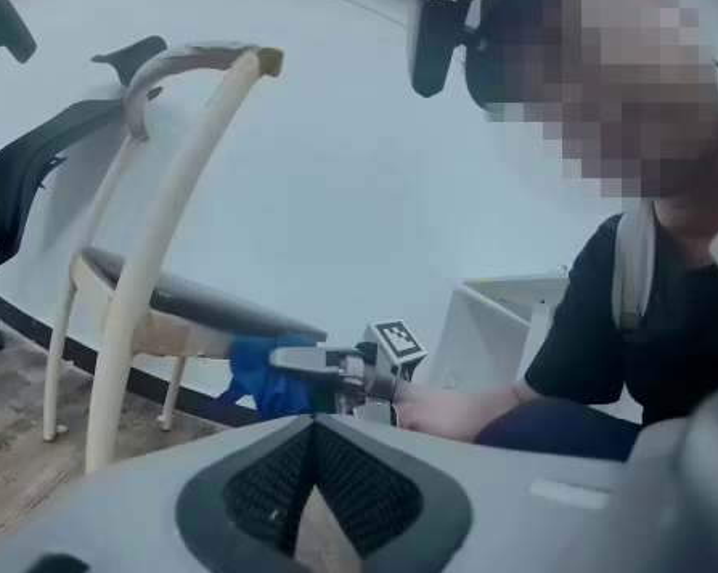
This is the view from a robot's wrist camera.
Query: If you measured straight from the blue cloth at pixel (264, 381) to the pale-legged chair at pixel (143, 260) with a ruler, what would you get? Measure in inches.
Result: Best guess: 6.8 inches.
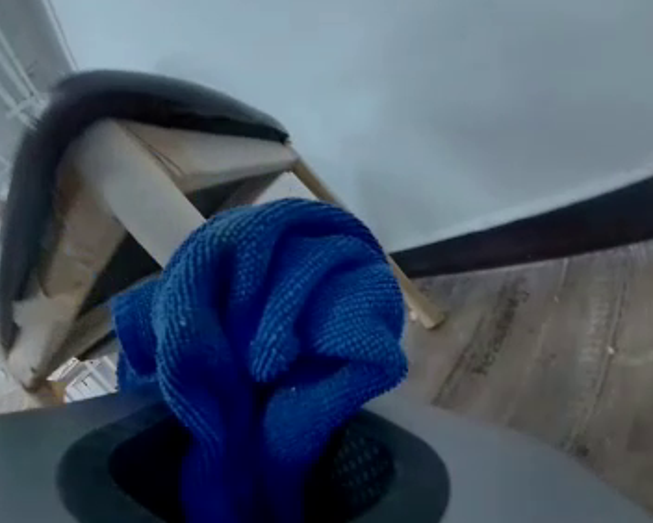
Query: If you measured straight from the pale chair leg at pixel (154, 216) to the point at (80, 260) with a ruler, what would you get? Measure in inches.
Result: Best guess: 2.3 inches.
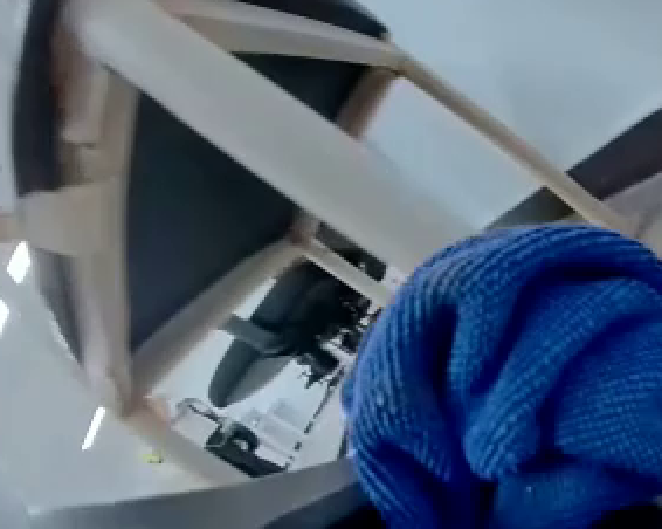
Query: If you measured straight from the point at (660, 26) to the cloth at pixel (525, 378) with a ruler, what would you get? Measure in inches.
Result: Best guess: 16.0 inches.
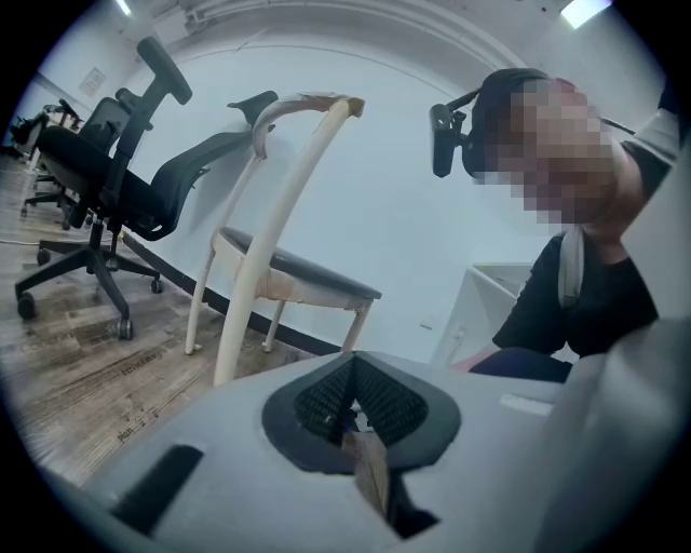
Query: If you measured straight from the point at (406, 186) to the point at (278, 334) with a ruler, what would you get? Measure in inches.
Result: Best guess: 39.8 inches.
